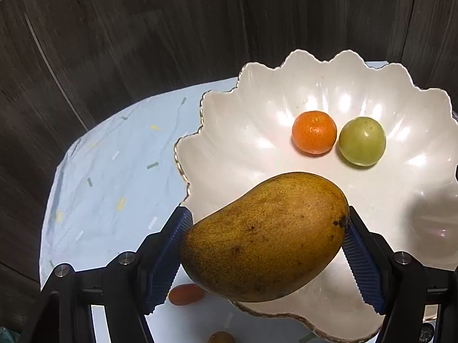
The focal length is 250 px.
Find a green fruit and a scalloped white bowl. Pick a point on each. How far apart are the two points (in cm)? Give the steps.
Green fruit: pixel (362, 138), depth ≈ 21.3 cm
Scalloped white bowl: pixel (409, 197), depth ≈ 20.7 cm
Gap across the image ≈ 7.8 cm
Depth gap = 21.3 − 20.7 = 0.6 cm
Total distance = √(gap across the image² + depth gap²) = √(7.8² + 0.6²) = 7.8 cm
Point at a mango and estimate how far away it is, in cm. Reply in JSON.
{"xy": [261, 247], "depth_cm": 8.3}
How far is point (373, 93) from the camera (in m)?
0.265
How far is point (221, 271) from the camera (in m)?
0.082
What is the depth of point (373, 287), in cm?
6.7
